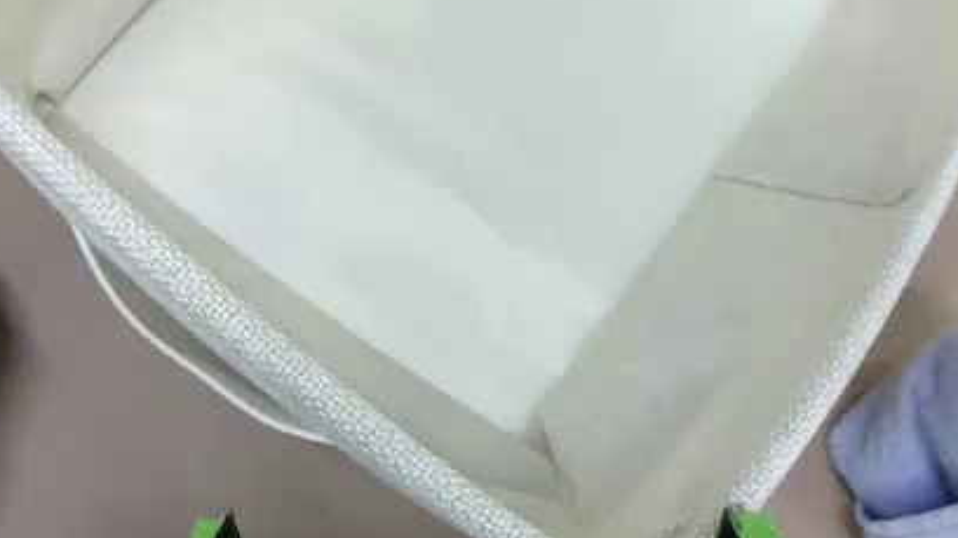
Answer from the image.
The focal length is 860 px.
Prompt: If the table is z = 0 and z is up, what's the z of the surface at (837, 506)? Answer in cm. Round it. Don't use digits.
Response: zero centimetres

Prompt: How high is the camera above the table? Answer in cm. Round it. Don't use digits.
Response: twenty-seven centimetres

